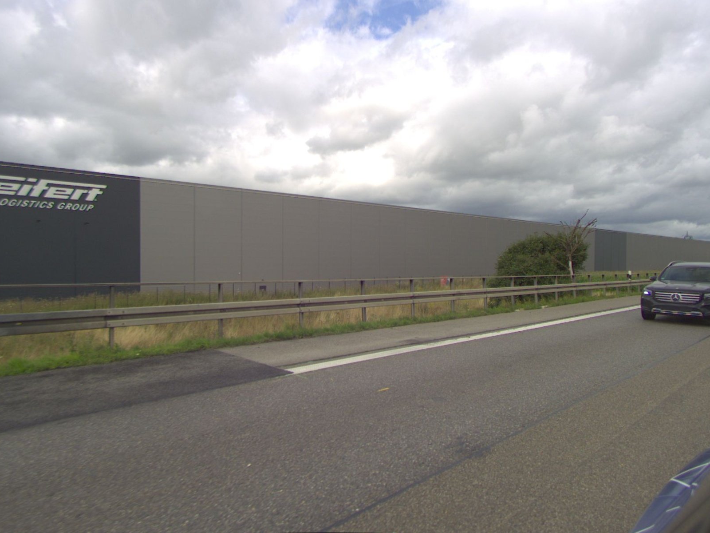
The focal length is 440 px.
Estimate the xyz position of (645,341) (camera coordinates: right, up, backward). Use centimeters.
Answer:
(569, -141, -900)

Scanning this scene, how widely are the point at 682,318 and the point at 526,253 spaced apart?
1952 centimetres

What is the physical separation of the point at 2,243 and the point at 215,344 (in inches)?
1686

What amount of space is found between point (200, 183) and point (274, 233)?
13.8 meters

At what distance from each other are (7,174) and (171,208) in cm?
1814

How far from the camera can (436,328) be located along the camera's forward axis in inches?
409

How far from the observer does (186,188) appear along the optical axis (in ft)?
197

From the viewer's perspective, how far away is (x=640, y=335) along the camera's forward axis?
9.79 metres

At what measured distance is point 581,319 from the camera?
12.7 meters

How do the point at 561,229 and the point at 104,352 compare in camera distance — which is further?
the point at 561,229

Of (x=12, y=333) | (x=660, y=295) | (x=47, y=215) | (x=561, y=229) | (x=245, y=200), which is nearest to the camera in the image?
(x=12, y=333)

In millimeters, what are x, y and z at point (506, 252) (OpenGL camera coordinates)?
(10093, 921, -30018)

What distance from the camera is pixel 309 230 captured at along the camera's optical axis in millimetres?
74217

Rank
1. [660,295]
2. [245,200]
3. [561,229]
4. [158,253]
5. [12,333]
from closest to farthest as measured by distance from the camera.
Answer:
[12,333]
[660,295]
[561,229]
[158,253]
[245,200]

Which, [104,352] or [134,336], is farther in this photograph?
[134,336]

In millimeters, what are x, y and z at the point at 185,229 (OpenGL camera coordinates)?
(-23679, 4966, -60169)

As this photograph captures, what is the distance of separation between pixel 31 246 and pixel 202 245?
66.8ft

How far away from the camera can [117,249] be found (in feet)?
178

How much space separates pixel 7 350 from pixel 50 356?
2.89m

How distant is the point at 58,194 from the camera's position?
4998cm

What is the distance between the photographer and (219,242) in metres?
63.6

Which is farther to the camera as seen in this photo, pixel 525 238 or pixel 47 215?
pixel 47 215

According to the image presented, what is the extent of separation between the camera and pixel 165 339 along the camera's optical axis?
904 inches
